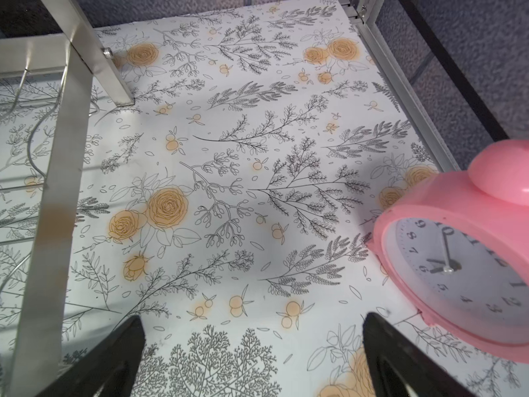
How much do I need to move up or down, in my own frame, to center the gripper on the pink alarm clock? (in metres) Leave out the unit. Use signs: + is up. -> +0.033
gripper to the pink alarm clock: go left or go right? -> right
